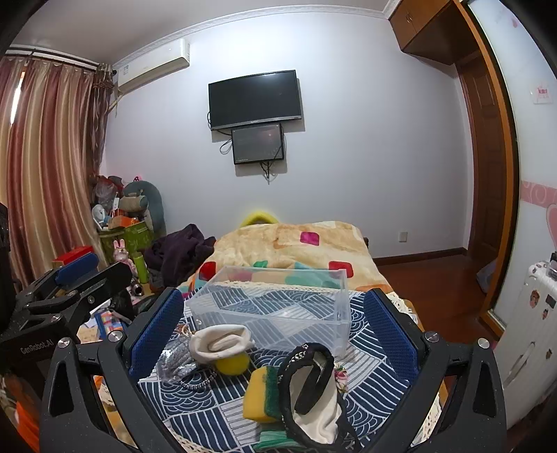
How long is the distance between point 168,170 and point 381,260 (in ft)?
6.76

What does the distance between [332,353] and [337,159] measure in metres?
1.54

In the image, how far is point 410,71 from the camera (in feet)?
4.00

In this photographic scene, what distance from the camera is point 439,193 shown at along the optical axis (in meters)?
1.51

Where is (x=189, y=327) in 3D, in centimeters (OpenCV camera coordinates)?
(-15.3, 17.6, 34.8)

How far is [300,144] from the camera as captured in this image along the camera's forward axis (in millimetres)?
1554

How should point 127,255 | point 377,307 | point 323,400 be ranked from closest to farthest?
point 377,307 → point 323,400 → point 127,255

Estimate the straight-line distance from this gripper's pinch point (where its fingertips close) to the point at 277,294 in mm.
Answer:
347

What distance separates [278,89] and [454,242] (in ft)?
7.14

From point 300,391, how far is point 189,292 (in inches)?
24.68

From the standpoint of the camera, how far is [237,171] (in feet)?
5.46

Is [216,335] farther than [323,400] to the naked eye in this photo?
Yes

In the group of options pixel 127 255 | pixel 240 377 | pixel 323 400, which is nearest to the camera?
pixel 323 400

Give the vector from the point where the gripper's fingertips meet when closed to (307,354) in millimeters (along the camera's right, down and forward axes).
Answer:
(33, 82, 53)

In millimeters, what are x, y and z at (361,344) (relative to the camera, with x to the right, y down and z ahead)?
(141, 177, 286)

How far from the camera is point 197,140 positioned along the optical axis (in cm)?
162.2

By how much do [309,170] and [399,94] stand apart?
1.09m

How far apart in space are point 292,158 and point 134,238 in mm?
1416

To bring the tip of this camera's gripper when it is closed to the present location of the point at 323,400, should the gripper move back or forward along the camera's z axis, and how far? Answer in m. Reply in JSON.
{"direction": "forward", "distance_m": 0.046}

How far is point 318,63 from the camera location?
1336 mm

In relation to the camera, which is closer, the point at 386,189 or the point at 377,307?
the point at 377,307

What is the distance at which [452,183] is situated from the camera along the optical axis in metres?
1.46

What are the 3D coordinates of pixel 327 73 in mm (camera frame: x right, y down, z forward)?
(445, -1280, 1353)

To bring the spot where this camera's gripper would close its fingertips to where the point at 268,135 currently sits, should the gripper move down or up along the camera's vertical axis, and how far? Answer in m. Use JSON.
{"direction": "up", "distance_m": 0.753}

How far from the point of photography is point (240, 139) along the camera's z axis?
1.52 m

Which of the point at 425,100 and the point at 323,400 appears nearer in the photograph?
the point at 323,400

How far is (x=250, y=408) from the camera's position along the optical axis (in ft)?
0.49
